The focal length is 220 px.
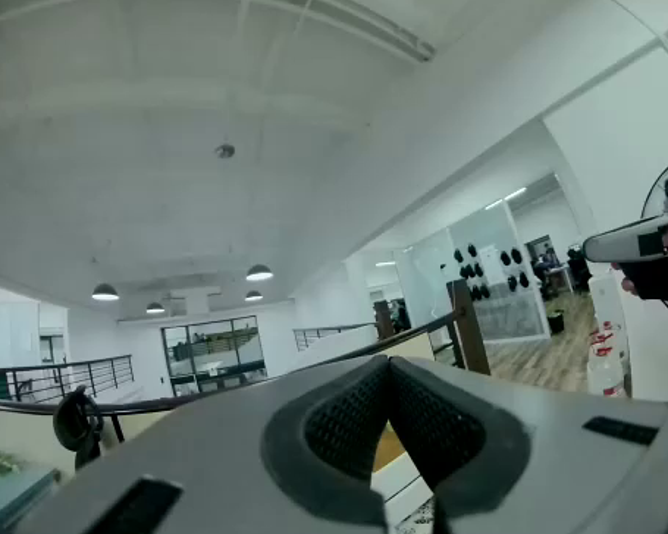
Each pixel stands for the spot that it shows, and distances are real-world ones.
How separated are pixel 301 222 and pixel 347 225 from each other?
1.848m

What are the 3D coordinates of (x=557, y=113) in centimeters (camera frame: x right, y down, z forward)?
(140.1, -100.5, 76.9)

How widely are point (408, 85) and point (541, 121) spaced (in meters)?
1.417

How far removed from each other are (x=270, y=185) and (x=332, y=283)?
7.478 ft

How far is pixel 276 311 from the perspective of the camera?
6.314 meters

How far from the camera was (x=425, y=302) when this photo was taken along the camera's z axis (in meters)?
4.306

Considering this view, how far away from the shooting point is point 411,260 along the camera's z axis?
461.4cm

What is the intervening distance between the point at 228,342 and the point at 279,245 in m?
3.125

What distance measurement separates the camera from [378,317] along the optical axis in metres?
3.011

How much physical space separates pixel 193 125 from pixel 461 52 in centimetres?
283.6

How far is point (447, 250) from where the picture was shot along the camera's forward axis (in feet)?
12.425

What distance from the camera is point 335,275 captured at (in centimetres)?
454.6

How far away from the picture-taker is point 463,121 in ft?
4.411

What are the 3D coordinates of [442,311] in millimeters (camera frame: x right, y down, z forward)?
(2080, 918, 3944)

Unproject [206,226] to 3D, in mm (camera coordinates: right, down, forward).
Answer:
(-2480, -728, 4116)

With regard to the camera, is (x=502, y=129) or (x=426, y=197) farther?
(x=426, y=197)

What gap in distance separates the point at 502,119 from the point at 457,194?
2256 mm

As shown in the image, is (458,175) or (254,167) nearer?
(458,175)

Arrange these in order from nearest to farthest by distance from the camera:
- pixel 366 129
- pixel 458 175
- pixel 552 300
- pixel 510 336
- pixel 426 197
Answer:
pixel 458 175 < pixel 426 197 < pixel 366 129 < pixel 510 336 < pixel 552 300

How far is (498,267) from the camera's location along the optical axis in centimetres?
291.6

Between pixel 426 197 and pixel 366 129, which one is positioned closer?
pixel 426 197

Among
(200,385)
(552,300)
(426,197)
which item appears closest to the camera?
(426,197)

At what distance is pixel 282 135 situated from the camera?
101.35 inches
